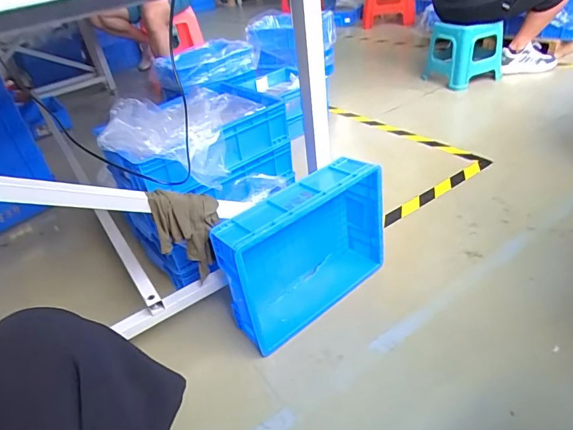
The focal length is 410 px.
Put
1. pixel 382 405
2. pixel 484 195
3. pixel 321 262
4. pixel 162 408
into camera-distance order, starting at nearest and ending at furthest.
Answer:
1. pixel 162 408
2. pixel 382 405
3. pixel 321 262
4. pixel 484 195

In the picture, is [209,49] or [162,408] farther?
[209,49]

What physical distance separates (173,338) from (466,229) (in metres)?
0.840

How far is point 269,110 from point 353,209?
317mm

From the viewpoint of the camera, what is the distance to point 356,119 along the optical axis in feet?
5.784

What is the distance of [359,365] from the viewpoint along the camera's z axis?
2.800ft

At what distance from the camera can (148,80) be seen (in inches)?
85.75

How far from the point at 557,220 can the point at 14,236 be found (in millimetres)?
1814

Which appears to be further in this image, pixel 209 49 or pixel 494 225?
pixel 209 49

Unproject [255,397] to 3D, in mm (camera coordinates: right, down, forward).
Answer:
(-62, 358, 795)

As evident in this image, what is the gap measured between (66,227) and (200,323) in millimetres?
779

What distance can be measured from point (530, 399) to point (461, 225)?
52.4cm

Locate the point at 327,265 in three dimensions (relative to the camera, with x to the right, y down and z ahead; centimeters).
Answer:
(10.4, 13.2, 106.0)

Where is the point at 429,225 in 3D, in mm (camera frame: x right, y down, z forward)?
(411, 29, 1194)

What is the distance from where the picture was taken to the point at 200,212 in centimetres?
78.9

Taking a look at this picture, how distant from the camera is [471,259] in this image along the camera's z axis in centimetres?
107.6

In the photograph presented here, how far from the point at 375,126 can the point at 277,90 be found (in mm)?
437

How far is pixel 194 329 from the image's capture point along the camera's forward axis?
88.0 centimetres

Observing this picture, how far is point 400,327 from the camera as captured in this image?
35.65 inches

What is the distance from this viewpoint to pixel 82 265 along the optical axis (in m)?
1.381

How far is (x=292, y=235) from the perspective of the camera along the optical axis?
0.964 m

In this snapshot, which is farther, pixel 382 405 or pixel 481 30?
pixel 481 30

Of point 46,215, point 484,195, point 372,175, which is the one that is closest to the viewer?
point 372,175
